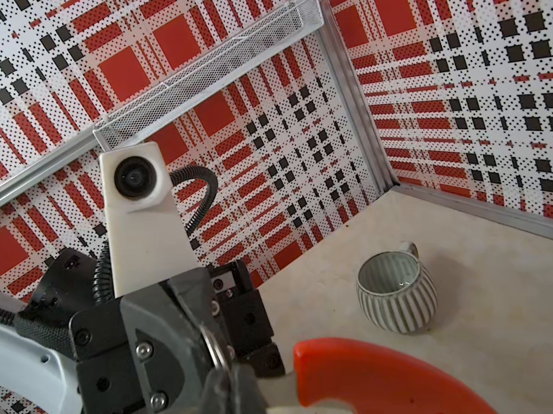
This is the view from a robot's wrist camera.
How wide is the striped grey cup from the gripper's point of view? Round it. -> 4 in.
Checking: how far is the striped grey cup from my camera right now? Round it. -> 18 in.
